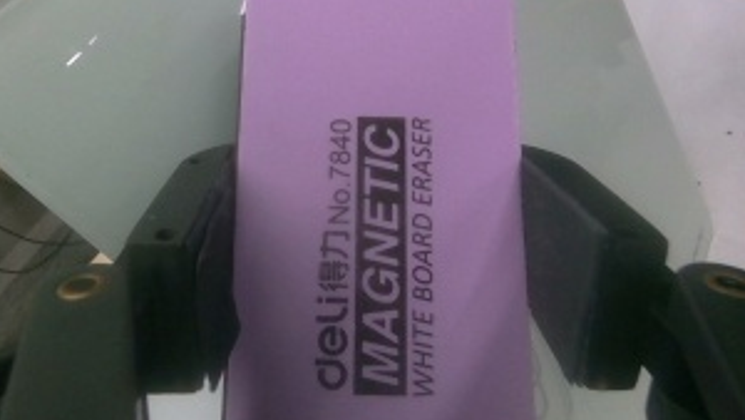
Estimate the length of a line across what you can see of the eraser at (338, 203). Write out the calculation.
Actual size ≈ 4.3 cm
Opposite edges: (237, 203), (517, 203)
Size in the image = 517 - 237 = 280 px
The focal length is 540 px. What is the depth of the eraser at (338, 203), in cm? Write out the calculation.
Distance = focal length · actual size / size in the image = 540 · 4.3 / 280 = 8.3 cm
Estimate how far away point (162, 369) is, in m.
0.07
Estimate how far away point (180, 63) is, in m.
0.12
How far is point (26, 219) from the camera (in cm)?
149.4
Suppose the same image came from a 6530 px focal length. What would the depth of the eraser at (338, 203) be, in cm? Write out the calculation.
Distance = focal length · actual size / size in the image = 6530 · 4.3 / 280 = 100.3 cm
